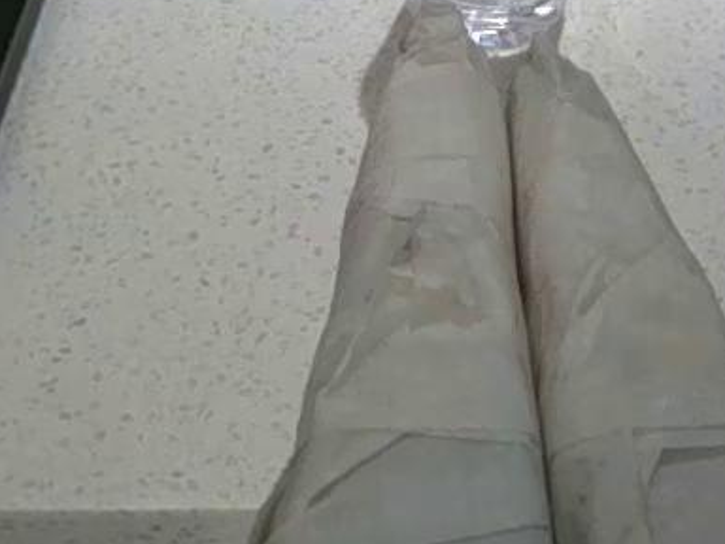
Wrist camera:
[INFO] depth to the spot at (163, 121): 43 centimeters
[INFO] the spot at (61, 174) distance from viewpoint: 42 centimeters
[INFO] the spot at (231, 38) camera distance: 46 centimeters
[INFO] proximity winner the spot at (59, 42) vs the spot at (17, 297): The spot at (17, 297)
